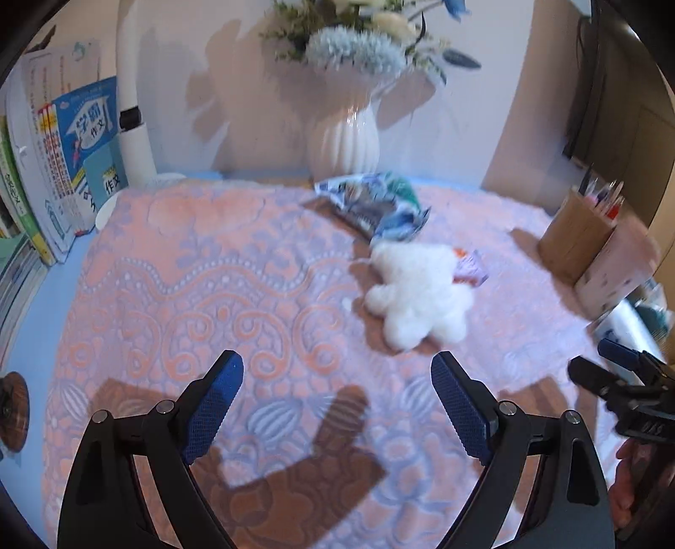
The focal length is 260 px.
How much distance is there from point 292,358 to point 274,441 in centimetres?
5.8

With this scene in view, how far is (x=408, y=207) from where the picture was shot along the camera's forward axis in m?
0.225

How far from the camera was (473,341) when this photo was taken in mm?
189

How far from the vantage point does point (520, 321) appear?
0.209 meters

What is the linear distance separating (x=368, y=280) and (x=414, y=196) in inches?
4.66

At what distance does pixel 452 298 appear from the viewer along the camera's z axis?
0.562 ft

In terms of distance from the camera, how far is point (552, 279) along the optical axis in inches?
10.32

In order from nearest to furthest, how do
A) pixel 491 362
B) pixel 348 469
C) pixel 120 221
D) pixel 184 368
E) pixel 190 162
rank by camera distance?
pixel 348 469 → pixel 184 368 → pixel 491 362 → pixel 120 221 → pixel 190 162

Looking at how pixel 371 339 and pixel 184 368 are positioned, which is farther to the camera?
pixel 371 339

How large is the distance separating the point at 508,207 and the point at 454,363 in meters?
0.421

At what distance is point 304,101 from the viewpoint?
0.308 m

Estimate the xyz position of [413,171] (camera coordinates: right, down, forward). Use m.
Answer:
(0.138, -0.195, 0.415)

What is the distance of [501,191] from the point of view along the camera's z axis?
0.455 meters

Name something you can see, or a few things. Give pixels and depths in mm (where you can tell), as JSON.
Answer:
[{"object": "white plush toy", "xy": [417, 291], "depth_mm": 171}, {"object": "pink patterned blanket", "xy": [210, 295], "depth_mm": 189}, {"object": "small purple packet", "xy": [471, 265], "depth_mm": 224}, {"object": "wooden pen holder", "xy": [578, 228]}]

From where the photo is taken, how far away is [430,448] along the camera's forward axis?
0.130 m

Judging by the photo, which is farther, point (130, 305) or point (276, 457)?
point (130, 305)

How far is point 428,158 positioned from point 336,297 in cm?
33.9

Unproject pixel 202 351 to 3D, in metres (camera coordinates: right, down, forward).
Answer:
(-0.091, 0.048, 0.157)
